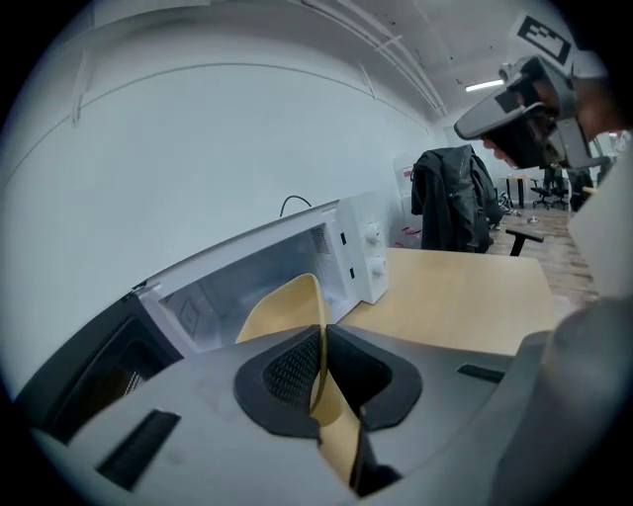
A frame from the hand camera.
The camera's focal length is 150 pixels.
1. Is the separation between pixel x=344, y=304 and the camera under 70 centimeters? Yes or no?
yes
2. Please report the distance between the lens and pixel x=411, y=254. Use centimetres. Round it. Number only.
47
3. Estimate the real-world distance between pixel x=344, y=304 and pixel x=411, y=254. Use centimetres. Round it. Number only.
33
4. Estimate how far pixel x=229, y=129 lies from pixel x=409, y=333 in the physical scene. Use centimetres. Round it. Number only.
101
5. If I'm looking through this camera, how far away is pixel x=409, y=333? Use centimetres. Round it. Number only.
22
